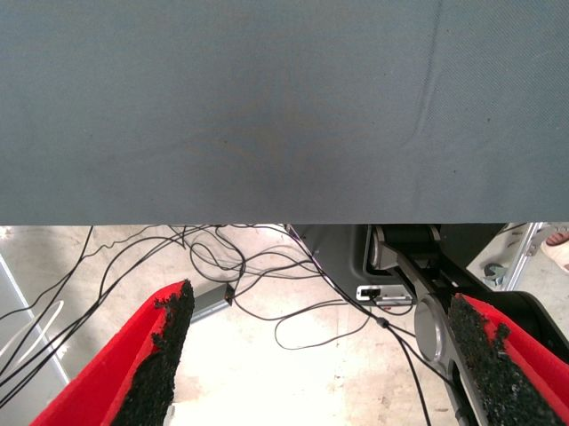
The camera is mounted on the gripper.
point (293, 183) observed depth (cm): 25
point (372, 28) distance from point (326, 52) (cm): 3
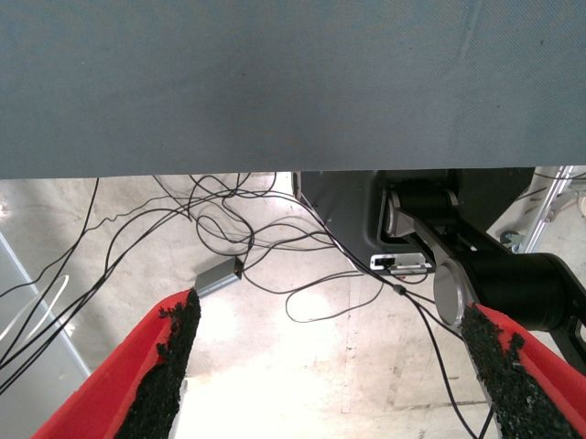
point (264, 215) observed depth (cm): 134
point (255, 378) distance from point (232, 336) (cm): 40
